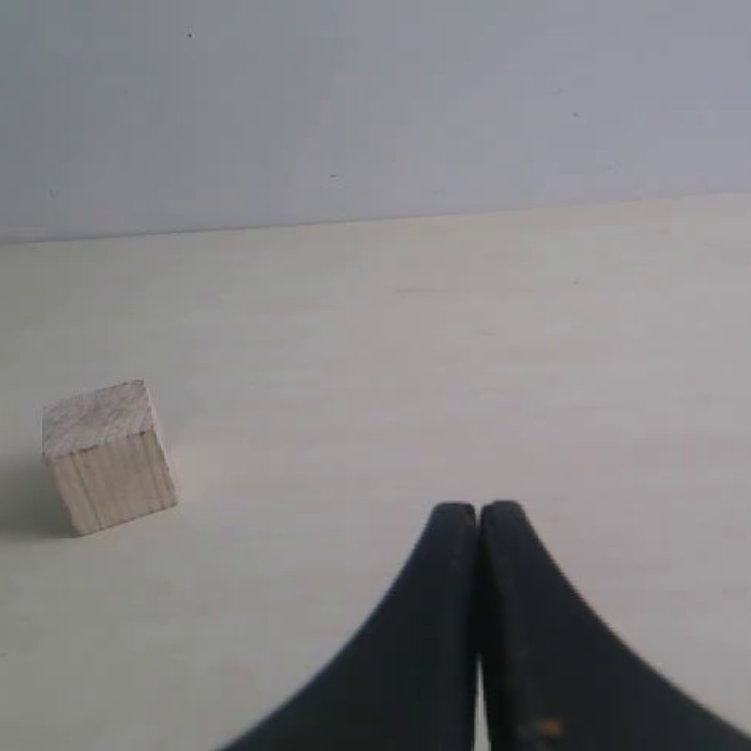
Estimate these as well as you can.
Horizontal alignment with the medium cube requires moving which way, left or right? Left.
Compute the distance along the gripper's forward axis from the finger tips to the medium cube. Approximately 0.230 m.
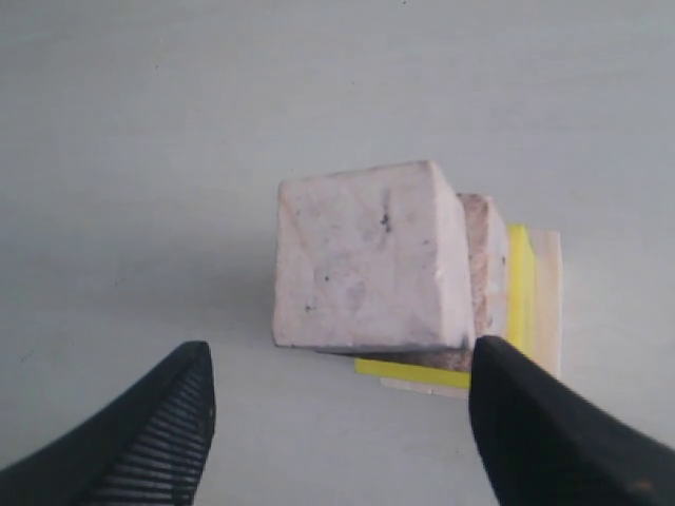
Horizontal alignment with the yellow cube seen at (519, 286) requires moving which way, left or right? Right.
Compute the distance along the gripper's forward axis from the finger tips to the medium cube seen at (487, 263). Approximately 0.030 m.
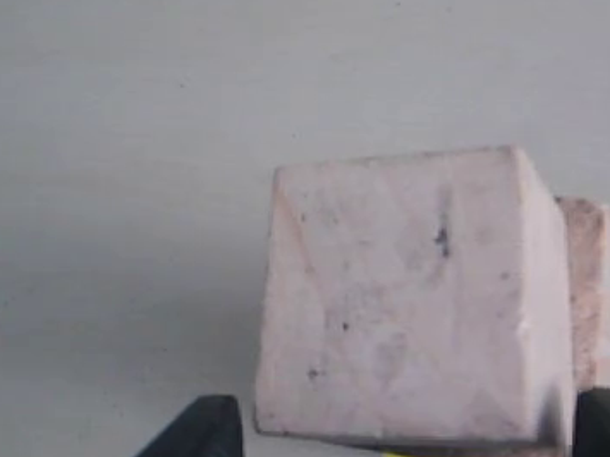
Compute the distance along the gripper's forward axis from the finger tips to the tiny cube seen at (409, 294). Approximately 0.006 m.
